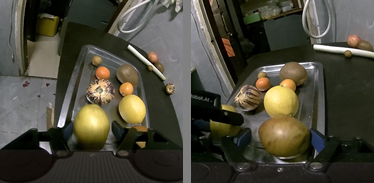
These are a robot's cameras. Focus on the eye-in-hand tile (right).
(1) How far does the brownish-green fruit at pixel (x=284, y=137) lie from the point of view of this shot, in cm? Roughly is fine. Answer in a sentence.
Solution: From where the picture was taken, the brownish-green fruit at pixel (x=284, y=137) is about 11 cm away.
(2) What would you say the width of the brownish-green fruit at pixel (x=284, y=137) is, in cm? Roughly is fine. Answer in a sentence.
Solution: A gripper closing on the brownish-green fruit at pixel (x=284, y=137) needs an opening of about 6 cm.
